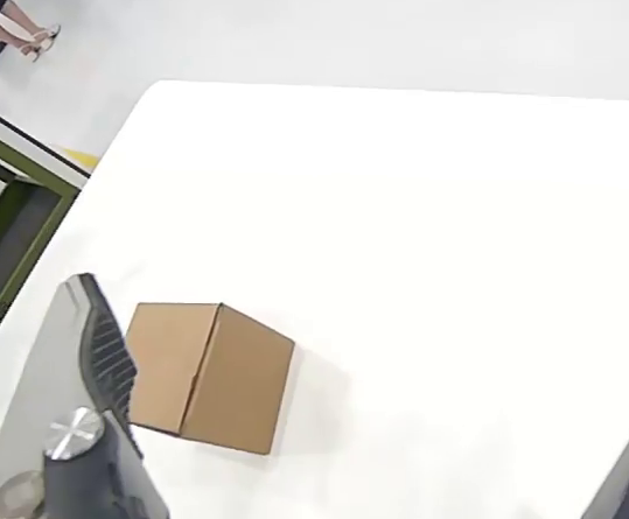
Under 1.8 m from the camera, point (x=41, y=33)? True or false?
false
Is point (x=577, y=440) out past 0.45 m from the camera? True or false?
false
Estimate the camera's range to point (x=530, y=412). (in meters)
The depth is 0.296 m.
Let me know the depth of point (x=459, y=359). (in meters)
About 0.337 m from the camera.
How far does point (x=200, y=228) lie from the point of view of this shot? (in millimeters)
563 mm, roughly.
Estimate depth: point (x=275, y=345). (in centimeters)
That's 40.6 cm.
